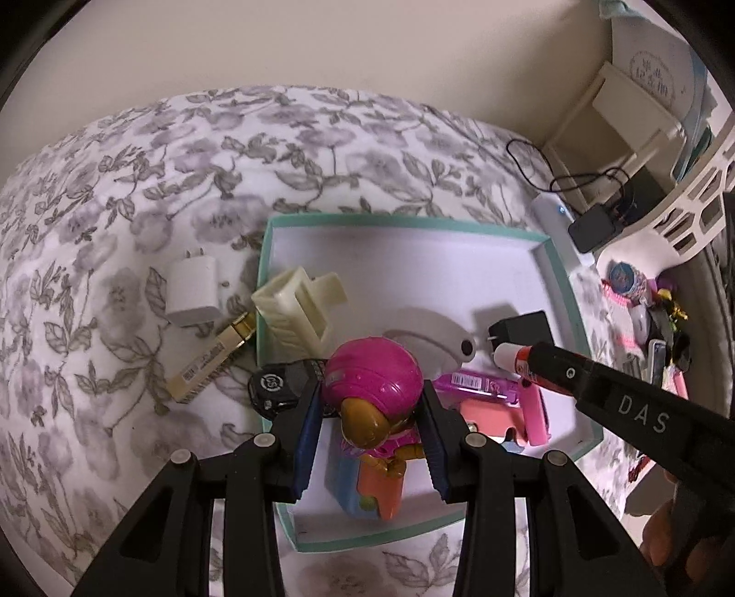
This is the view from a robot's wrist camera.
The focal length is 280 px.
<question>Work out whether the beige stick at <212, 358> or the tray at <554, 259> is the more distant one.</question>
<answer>tray</answer>
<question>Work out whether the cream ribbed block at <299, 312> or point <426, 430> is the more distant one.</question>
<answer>cream ribbed block at <299, 312></answer>
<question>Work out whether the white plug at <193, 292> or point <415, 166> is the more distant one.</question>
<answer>point <415, 166></answer>
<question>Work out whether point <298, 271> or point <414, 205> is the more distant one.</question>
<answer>point <414, 205></answer>
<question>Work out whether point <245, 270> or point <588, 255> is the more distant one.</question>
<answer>point <588, 255></answer>
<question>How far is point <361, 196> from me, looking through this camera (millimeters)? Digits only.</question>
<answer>258</answer>
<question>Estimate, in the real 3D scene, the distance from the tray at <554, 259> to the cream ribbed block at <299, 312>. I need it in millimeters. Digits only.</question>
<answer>275</answer>
